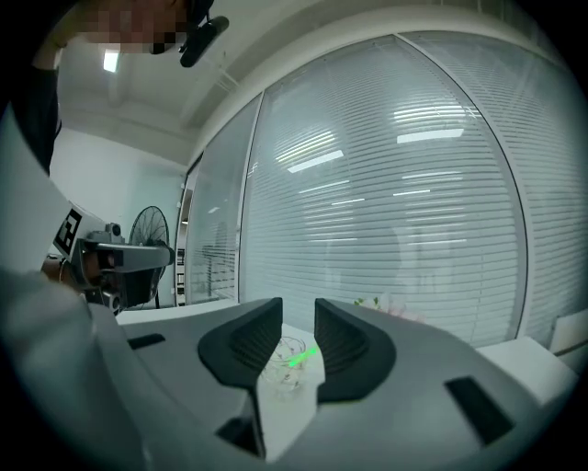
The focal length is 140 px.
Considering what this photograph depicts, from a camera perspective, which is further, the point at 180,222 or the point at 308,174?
the point at 180,222

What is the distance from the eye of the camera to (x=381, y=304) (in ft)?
1.085

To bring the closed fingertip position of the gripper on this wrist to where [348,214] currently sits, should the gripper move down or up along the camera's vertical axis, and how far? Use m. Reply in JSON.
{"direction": "up", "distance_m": 0.111}

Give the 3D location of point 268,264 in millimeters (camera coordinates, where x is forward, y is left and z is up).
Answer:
(577, 114, -133)

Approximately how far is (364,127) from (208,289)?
1.261 m

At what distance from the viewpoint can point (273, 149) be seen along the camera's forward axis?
0.651 metres

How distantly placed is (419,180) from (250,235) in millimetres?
692

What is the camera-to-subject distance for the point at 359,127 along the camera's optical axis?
0.414m

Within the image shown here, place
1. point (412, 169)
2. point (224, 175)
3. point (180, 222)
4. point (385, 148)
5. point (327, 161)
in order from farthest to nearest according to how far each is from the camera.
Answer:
point (180, 222) → point (224, 175) → point (327, 161) → point (385, 148) → point (412, 169)

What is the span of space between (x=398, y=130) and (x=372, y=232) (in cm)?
36.3

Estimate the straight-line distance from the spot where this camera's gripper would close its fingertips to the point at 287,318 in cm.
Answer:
48.6

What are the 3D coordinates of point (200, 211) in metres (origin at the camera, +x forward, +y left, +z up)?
(1.066, 0.826, 0.192)

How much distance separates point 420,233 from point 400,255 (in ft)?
0.268

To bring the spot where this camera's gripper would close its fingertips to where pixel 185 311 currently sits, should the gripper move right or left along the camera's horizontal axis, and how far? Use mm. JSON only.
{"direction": "left", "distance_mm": 428}

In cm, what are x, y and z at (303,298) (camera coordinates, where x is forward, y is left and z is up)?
(47.1, -2.9, -23.4)

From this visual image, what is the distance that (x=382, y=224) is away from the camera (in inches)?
14.14

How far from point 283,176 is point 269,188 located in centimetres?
8.8

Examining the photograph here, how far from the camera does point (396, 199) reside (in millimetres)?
341

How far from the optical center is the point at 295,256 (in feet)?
1.672

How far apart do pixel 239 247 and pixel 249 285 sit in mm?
199

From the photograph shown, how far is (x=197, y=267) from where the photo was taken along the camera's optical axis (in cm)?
99.2

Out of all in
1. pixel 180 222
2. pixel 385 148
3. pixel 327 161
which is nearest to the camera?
pixel 385 148

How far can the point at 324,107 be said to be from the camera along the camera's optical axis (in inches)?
20.04

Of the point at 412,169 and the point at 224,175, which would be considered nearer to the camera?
the point at 412,169

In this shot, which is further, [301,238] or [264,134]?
[264,134]

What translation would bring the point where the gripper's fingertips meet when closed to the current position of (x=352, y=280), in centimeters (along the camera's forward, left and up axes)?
(28.3, -17.8, -8.8)

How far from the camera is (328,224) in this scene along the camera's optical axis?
0.453m
